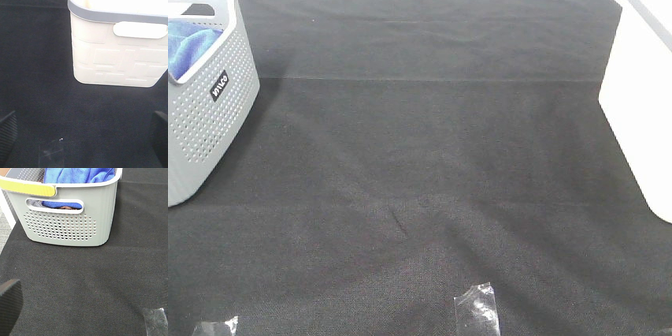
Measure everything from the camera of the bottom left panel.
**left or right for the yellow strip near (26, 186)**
Left for the yellow strip near (26, 186).

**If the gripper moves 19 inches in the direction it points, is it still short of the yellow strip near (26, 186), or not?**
nope

